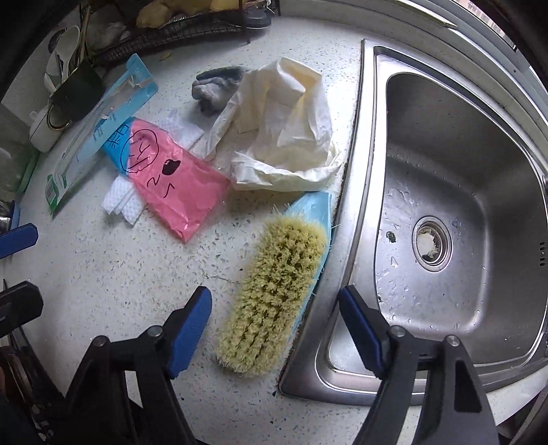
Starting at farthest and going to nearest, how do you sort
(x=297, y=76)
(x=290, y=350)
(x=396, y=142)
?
(x=396, y=142) → (x=290, y=350) → (x=297, y=76)

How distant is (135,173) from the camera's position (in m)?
0.132

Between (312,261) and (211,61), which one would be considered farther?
(211,61)

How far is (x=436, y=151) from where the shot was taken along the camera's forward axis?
0.925ft

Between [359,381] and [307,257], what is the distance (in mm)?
92

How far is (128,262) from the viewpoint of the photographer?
0.131 m

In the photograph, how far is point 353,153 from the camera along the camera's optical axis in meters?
0.135

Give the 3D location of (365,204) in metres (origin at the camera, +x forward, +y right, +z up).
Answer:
(0.129, 0.059, 0.019)

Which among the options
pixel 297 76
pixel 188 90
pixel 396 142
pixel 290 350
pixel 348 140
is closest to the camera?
pixel 297 76

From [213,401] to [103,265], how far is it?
13.9 centimetres

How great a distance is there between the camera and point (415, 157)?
32.1 cm

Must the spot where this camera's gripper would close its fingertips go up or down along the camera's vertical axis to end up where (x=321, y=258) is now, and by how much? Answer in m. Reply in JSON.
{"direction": "up", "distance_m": 0.024}

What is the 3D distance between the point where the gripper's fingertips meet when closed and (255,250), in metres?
0.030

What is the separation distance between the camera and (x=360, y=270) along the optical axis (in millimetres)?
123

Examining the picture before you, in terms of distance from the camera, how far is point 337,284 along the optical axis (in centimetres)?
11.5

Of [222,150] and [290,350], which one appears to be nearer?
[290,350]

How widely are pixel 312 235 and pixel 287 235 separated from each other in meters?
0.012

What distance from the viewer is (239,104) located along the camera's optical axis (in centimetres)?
12.1

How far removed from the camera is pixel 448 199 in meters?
0.316

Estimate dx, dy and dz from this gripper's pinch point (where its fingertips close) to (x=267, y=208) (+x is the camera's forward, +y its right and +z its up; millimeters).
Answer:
(3, -6, 52)

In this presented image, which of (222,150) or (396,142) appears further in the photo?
(396,142)

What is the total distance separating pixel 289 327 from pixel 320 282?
0.033m

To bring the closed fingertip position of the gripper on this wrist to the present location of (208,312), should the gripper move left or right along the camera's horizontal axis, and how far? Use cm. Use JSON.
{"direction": "left", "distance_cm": 3.7}

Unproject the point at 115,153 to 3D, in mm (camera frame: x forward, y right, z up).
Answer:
(134, -140, 70)

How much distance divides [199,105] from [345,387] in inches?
9.91

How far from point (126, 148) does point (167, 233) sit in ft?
0.288

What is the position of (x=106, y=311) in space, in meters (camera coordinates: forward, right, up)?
(0.123, -0.142, -0.065)
